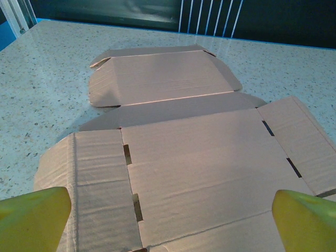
How far does the hand have to reach forward to get level with the brown cardboard blank located at 199,168?
=> about 2.8 inches
Does the brown cardboard blank located at 199,168 lie left or right of the jaws?
=> right
